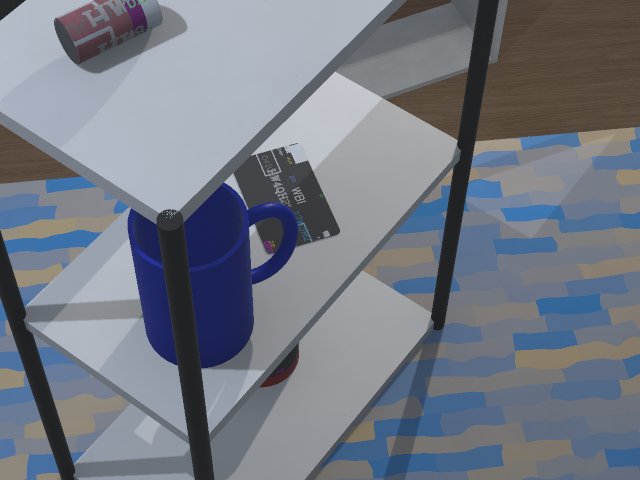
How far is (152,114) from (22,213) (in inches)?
23.46

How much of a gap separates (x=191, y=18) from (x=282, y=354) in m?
0.253

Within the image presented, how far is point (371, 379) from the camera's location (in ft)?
3.693

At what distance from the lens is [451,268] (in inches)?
42.97

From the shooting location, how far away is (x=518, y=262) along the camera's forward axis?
121.1 cm

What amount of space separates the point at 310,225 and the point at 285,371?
0.737 feet

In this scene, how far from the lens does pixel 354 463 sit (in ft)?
3.587

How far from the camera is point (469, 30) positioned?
254.0 cm

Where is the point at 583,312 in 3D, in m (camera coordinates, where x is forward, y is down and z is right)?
(1.181, 0.064, 0.234)

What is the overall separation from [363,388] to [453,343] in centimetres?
9.6

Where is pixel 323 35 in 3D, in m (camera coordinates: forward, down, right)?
(0.707, -0.109, 0.002)

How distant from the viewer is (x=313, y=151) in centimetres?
96.5

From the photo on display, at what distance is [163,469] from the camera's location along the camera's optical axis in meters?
1.075

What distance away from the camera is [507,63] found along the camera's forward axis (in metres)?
2.508

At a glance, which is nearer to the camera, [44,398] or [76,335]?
[76,335]

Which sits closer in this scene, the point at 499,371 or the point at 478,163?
the point at 499,371

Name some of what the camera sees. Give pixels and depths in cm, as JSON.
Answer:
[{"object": "card", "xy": [290, 188], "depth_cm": 94.4}]

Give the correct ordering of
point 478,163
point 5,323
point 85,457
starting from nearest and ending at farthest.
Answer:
point 85,457, point 5,323, point 478,163
